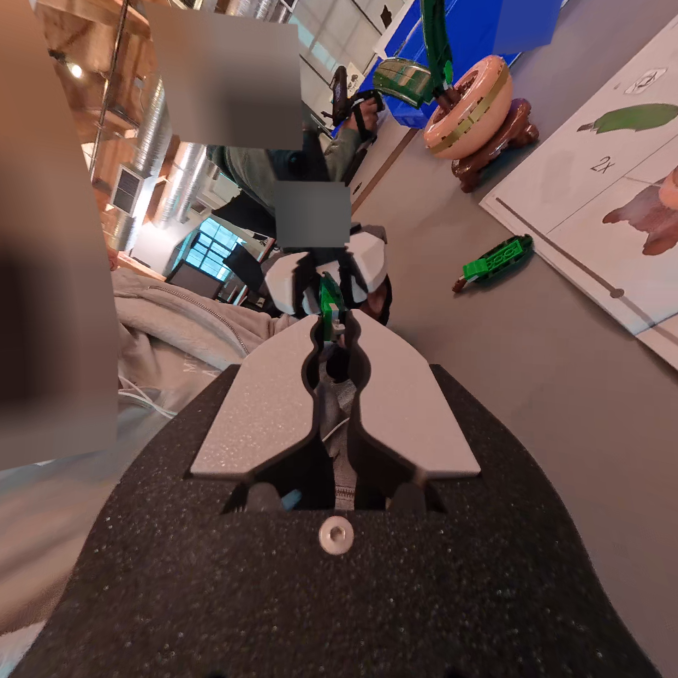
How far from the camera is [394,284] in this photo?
34.2 cm

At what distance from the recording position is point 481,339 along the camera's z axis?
0.650ft

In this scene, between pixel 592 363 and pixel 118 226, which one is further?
pixel 118 226

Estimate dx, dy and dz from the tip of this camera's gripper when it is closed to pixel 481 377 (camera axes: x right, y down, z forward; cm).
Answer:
(9.3, 3.5, 4.0)

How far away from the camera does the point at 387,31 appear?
128.3 cm

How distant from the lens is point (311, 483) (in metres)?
0.236

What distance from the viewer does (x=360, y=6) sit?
475.2cm

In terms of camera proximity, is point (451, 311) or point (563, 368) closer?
point (563, 368)

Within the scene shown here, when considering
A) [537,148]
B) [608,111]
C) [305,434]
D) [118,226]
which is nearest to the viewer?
[305,434]

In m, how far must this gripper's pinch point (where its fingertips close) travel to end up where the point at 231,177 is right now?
1.009

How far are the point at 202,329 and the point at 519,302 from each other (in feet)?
0.936

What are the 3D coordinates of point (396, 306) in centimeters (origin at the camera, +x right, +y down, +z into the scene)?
(6.3, -3.5, 31.1)

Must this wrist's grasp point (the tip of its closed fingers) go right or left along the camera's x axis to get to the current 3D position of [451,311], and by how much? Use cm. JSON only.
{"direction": "right", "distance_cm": 9.5}

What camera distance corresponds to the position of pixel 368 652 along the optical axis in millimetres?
38

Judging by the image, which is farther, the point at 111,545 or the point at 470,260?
the point at 470,260

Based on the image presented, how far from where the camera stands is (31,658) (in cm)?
4.0

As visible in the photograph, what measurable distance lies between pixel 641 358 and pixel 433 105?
415 millimetres

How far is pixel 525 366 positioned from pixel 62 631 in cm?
19.4

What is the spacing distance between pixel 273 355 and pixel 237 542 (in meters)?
0.058

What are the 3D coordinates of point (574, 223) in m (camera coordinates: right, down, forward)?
(0.150, -0.074, 0.181)

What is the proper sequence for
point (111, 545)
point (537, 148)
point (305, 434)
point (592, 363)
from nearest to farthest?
point (111, 545) → point (305, 434) → point (592, 363) → point (537, 148)

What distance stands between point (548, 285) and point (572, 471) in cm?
10.9

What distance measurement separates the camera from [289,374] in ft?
0.295

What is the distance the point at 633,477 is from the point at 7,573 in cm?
30.9

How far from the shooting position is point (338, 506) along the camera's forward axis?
239 mm

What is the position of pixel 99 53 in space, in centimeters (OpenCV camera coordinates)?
(-287.0, -342.1, 341.3)

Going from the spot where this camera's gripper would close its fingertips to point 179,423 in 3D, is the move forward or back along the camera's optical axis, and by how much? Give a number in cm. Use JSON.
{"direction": "back", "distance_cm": 6.9}
